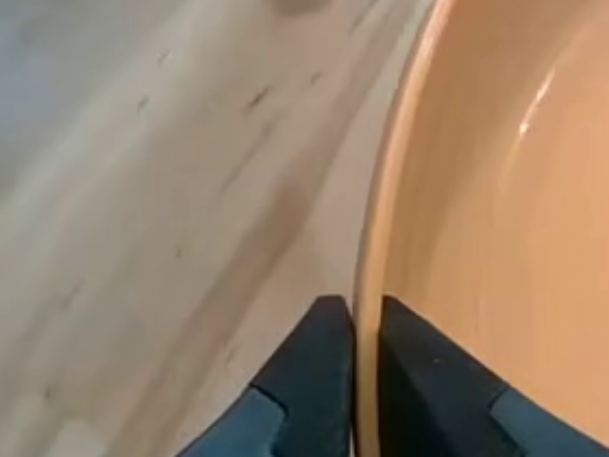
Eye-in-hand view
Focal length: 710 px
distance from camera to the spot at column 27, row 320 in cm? I'd estimate 12.2 centimeters.
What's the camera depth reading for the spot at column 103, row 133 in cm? Estimated at 13.2 centimeters.
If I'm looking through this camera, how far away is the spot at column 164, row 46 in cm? Looks like 14.1 centimeters.
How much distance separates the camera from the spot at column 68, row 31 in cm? I'd say 12.8 centimeters.
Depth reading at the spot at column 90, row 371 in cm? 12.8 centimeters.
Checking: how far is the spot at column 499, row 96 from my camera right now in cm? 13.3 centimeters from the camera.
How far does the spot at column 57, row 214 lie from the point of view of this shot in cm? It's about 12.6 centimeters away.
